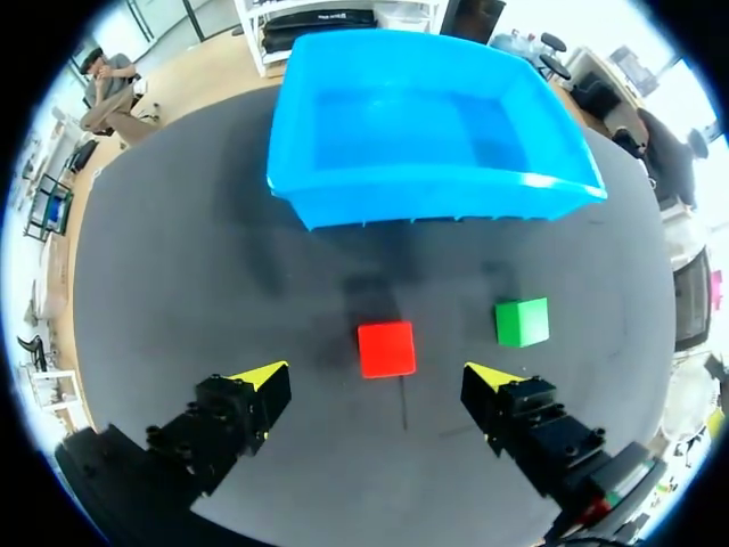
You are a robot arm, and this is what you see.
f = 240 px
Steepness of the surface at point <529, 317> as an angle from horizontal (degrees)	2°
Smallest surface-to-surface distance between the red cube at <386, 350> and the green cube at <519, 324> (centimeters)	7 cm
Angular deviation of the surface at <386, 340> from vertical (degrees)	87°
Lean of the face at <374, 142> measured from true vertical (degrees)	88°
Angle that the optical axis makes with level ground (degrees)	80°
